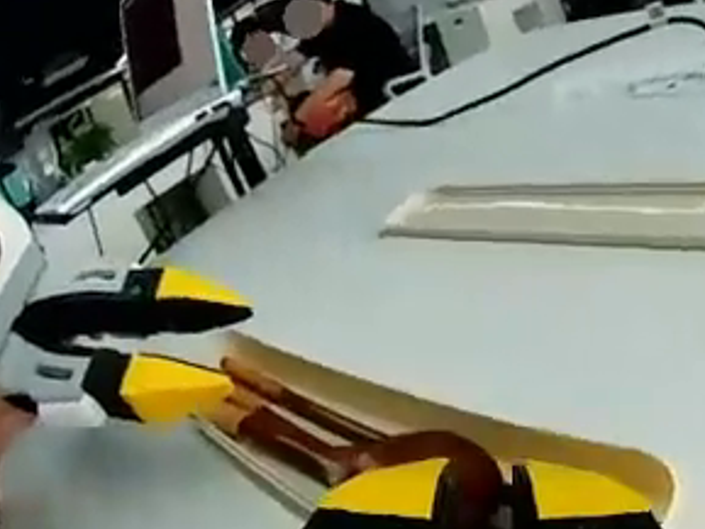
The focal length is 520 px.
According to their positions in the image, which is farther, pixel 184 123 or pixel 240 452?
pixel 184 123

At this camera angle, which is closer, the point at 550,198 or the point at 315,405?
the point at 315,405

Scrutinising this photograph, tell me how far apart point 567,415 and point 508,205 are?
0.581 feet

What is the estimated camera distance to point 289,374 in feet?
0.781

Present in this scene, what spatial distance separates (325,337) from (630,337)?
15.5cm

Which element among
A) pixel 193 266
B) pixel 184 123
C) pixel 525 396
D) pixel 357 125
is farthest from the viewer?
pixel 357 125

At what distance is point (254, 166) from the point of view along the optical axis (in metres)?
0.827

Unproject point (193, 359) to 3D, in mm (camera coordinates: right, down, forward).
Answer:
(-103, 60, 316)

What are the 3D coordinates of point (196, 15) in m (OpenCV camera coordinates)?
(-0.213, -0.301, 0.578)

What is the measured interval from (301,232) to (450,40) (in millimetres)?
3267

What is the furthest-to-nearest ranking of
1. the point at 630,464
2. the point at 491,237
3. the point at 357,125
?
the point at 357,125, the point at 491,237, the point at 630,464

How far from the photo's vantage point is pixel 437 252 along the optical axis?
0.986 feet

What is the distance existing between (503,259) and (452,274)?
0.029 metres

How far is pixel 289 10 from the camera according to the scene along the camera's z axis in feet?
7.581

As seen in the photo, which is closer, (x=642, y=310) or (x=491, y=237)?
(x=642, y=310)

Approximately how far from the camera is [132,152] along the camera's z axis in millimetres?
538

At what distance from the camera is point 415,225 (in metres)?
0.341

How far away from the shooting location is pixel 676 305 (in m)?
0.171

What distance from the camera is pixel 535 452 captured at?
0.437ft

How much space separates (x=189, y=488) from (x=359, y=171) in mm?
375

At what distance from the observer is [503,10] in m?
3.151

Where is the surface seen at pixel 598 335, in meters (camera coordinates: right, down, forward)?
(0.094, 0.029, 0.182)

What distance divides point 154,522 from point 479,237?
0.231 meters
